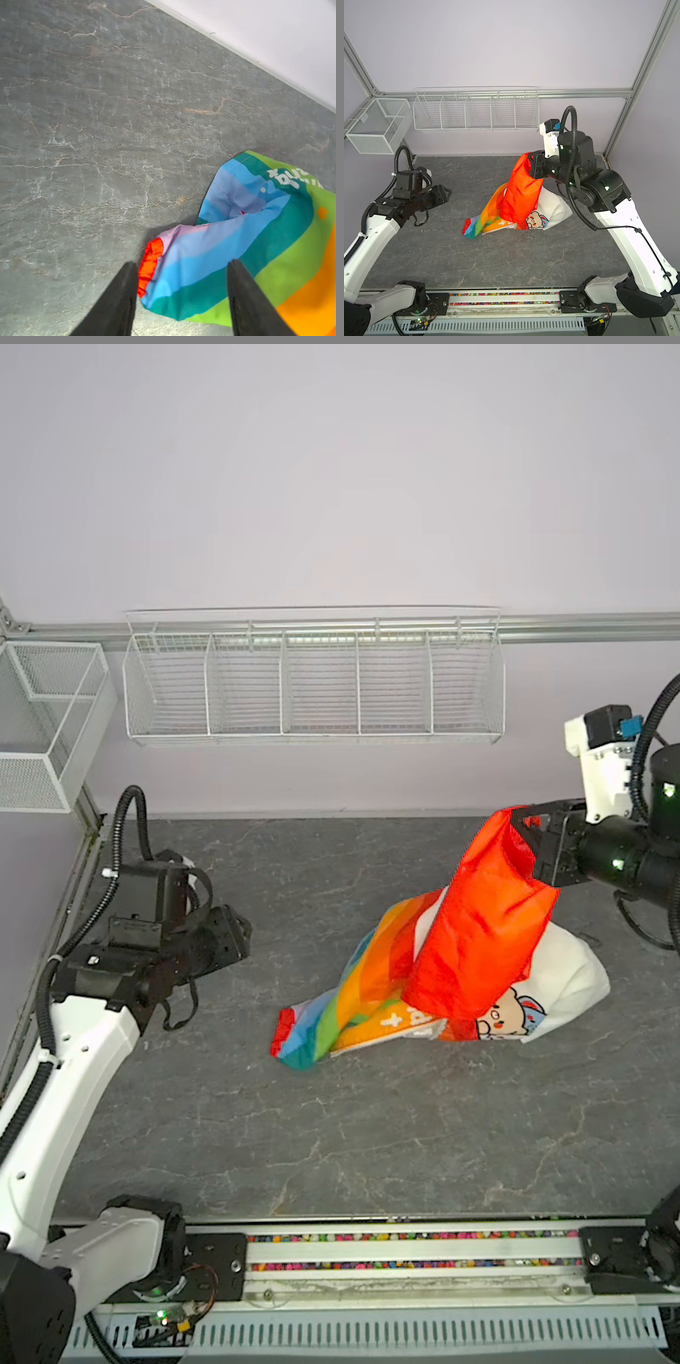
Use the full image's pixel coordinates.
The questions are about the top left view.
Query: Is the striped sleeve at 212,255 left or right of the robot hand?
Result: right
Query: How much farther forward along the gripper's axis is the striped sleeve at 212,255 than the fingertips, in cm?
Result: 11.8cm
